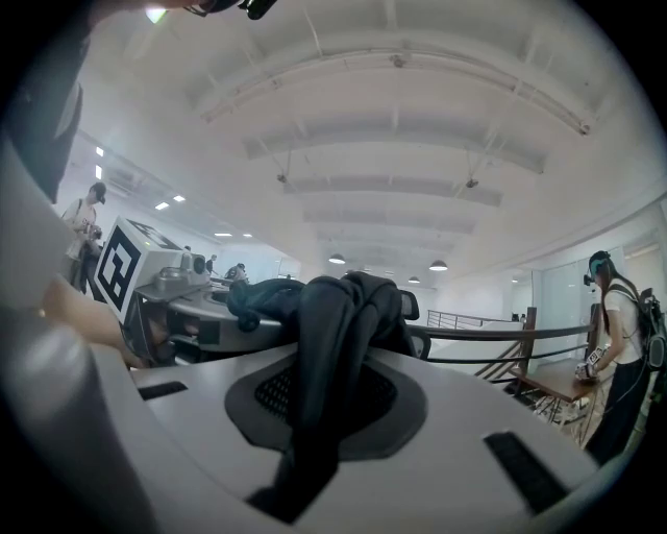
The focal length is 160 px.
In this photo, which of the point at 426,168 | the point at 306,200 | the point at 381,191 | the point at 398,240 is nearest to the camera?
the point at 426,168

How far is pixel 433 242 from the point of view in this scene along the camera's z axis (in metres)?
4.854

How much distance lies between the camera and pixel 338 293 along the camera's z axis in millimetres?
92

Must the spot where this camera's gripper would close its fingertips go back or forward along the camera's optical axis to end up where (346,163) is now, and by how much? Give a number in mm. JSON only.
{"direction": "forward", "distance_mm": 2835}

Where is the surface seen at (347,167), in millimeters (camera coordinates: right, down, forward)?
(291, -2063, 3068)

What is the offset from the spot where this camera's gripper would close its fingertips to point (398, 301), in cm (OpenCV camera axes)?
(5.3, -2.6, -0.2)

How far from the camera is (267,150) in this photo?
8.836 ft

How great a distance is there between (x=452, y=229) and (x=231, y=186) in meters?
6.408

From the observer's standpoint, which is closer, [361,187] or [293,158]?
[293,158]

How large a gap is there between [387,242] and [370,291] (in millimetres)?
5675

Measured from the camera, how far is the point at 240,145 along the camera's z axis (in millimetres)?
2439

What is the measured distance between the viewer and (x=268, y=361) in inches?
2.81

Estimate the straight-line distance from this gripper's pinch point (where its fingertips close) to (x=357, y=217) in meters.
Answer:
4.893

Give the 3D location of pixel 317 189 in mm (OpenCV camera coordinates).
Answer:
(-435, -1939, 3877)

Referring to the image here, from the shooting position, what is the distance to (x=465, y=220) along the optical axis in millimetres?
3582

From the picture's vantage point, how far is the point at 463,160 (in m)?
2.054

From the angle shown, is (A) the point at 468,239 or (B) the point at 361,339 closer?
(B) the point at 361,339

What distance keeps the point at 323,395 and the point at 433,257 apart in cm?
664.1

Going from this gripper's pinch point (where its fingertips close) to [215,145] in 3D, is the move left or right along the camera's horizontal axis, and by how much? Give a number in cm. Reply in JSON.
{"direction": "left", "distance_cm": 242.9}

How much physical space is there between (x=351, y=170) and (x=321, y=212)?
183.8 centimetres

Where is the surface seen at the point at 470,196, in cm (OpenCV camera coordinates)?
(314.2, -154.1, 278.9)

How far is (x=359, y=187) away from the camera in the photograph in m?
3.568

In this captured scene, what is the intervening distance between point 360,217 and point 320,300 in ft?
16.029

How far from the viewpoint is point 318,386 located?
75mm

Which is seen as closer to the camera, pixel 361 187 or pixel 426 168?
pixel 426 168

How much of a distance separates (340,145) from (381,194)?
164.7 cm

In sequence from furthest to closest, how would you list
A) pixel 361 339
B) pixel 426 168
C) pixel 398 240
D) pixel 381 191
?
pixel 398 240, pixel 381 191, pixel 426 168, pixel 361 339
